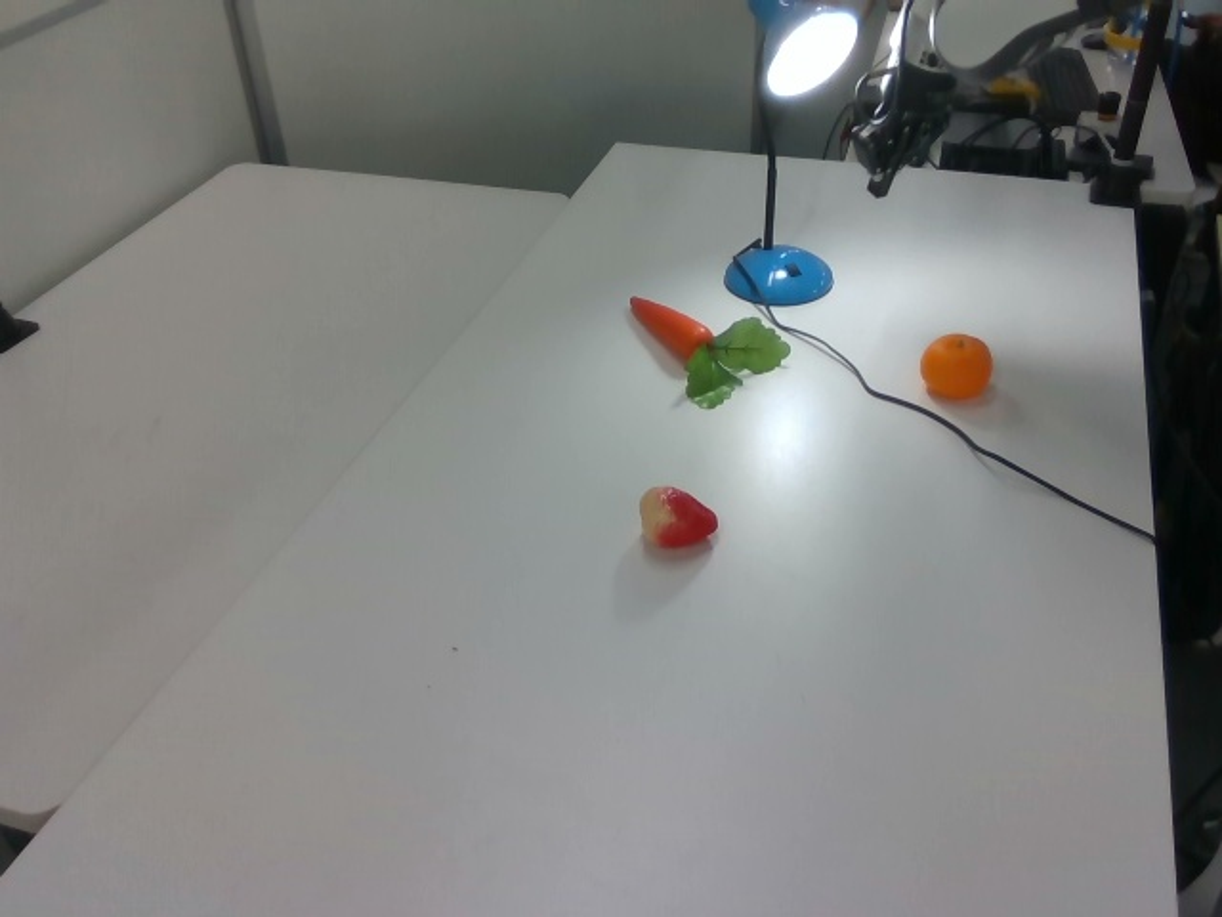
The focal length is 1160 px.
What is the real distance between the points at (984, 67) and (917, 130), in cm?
23.4
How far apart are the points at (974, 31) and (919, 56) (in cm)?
15.7
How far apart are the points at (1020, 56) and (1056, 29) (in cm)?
4.2
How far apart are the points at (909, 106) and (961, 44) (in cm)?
18.8
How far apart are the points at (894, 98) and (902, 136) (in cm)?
5.0
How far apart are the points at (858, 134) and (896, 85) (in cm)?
6.6
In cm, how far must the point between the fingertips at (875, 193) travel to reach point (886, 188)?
1.8
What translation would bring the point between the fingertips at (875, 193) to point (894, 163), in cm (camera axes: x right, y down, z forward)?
1.3, -2.6, -3.6
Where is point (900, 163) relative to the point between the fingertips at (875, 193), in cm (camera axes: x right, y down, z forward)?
1.9, -2.5, -4.0
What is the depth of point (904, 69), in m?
1.22
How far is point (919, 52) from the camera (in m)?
1.18
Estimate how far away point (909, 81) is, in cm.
120.8
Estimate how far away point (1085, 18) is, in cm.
97.1
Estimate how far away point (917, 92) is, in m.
1.21
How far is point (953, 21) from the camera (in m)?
1.03
